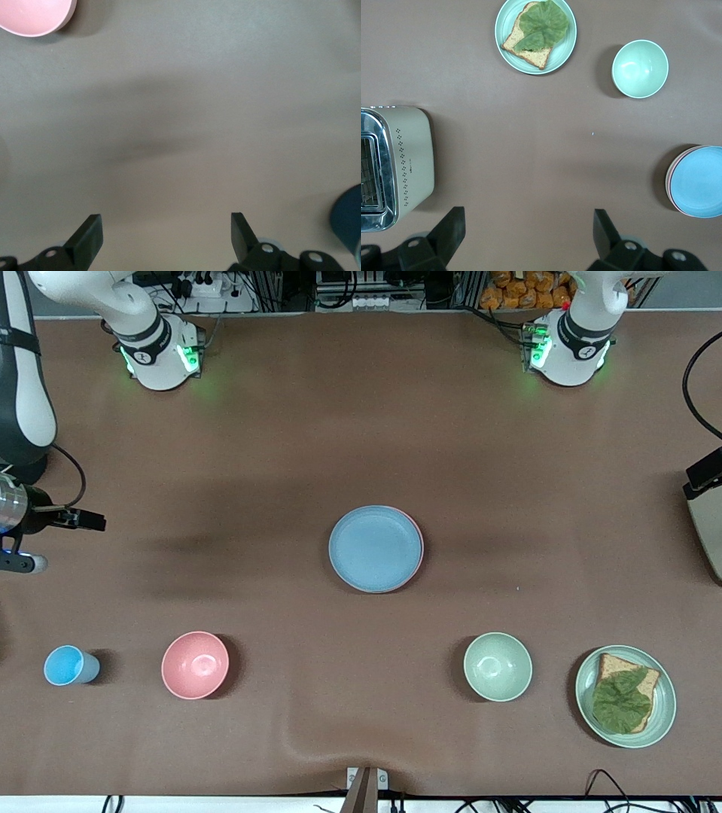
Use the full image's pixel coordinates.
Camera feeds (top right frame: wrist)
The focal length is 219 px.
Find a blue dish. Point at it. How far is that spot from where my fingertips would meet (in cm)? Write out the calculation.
Where the fingertips would meet: pixel (529, 220), depth ~ 16.4 cm
Blue dish: pixel (699, 181), depth ~ 59.2 cm
Forward = object depth - fingertip depth = 59.2 - 16.4 = 42.8 cm
Right of the fingertips ~ 43.8 cm
Down from the fingertips ~ 5.8 cm
Distance = sqrt(forward**2 + right**2 + down**2) = sqrt(42.8**2 + 43.8**2 + 5.8**2) = 61.5 cm
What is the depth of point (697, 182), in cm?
59.2
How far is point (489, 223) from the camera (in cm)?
62.4
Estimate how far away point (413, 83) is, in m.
0.564
